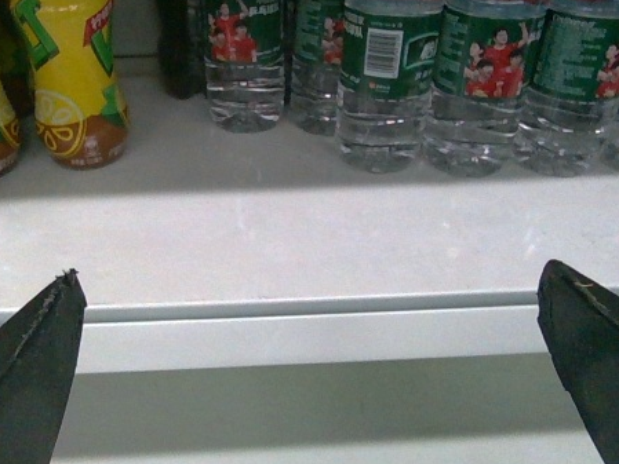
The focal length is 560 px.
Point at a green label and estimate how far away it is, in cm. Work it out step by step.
Location: (388, 48)
Opposite edges: (346, 52), (435, 56)
Size in the image = sqrt((435 - 346)^2 + (56 - 52)^2) = 89 px
Real size: about 5.8 cm
Depth = focal length * real size / size in the image = 560 * 5.8 / 89 = 36.5 cm
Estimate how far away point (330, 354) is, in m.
0.298
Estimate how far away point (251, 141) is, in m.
0.454
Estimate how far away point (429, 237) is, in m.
0.344
